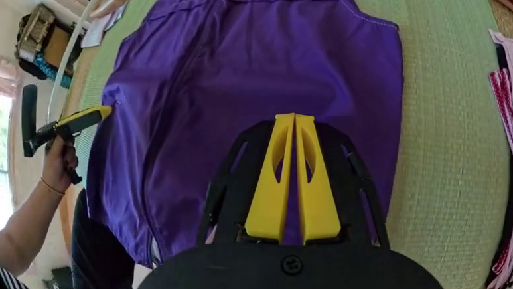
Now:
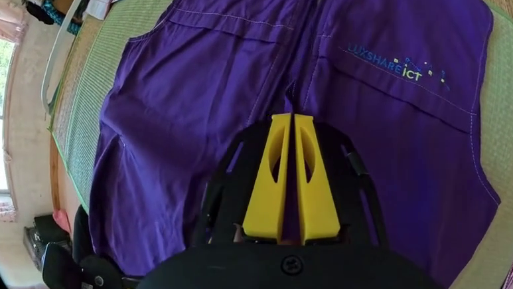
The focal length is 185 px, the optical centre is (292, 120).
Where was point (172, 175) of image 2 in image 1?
[150, 100]
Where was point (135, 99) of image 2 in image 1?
[128, 69]
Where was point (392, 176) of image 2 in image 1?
[281, 35]
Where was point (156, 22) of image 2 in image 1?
[140, 24]
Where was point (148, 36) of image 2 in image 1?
[135, 33]
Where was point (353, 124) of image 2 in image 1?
[250, 20]
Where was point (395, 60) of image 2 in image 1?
out of view
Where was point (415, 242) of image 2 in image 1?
[320, 74]
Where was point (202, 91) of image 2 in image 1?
[169, 44]
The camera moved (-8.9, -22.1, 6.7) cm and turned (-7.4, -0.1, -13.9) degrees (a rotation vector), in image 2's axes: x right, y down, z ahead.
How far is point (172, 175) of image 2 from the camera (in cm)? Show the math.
Same point in image 1: (150, 100)
Lens distortion: too large to triangulate
Depth by eye: about 22.3 cm
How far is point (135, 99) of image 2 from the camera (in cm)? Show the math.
Same point in image 1: (128, 69)
Lens distortion: too large to triangulate
Depth by eye: about 24.2 cm
